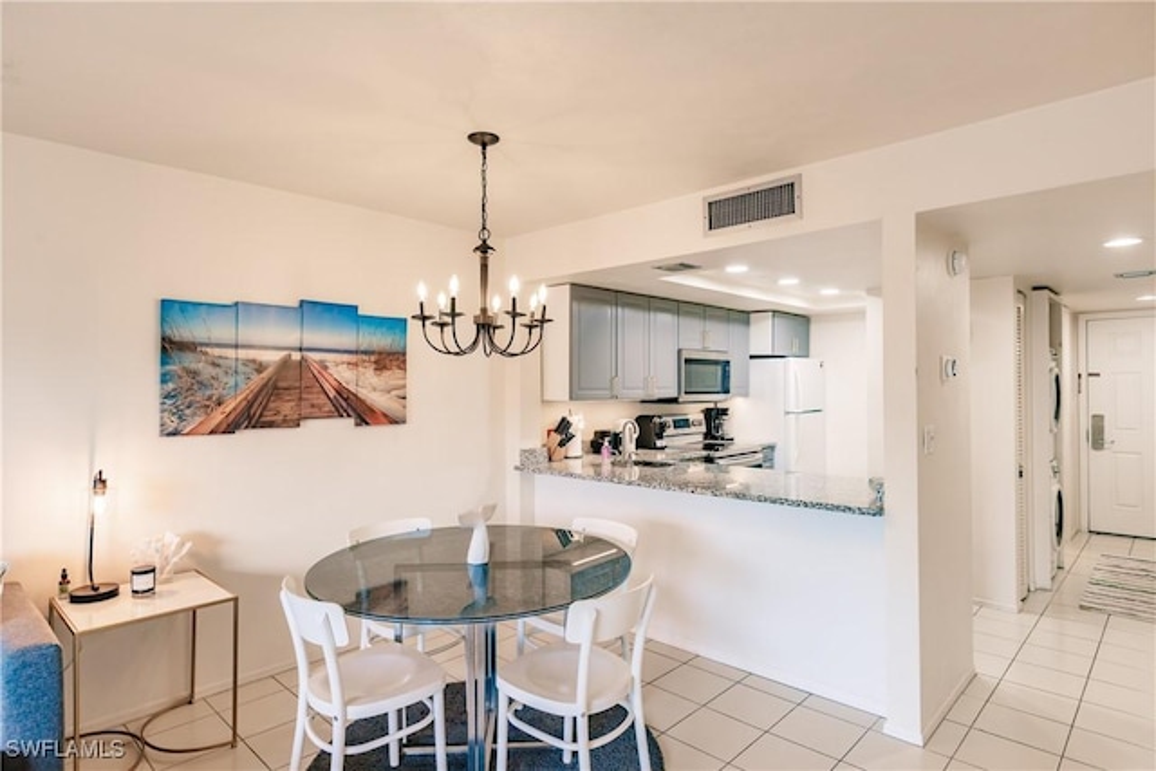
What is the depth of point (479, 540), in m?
2.48
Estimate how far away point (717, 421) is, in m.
6.01
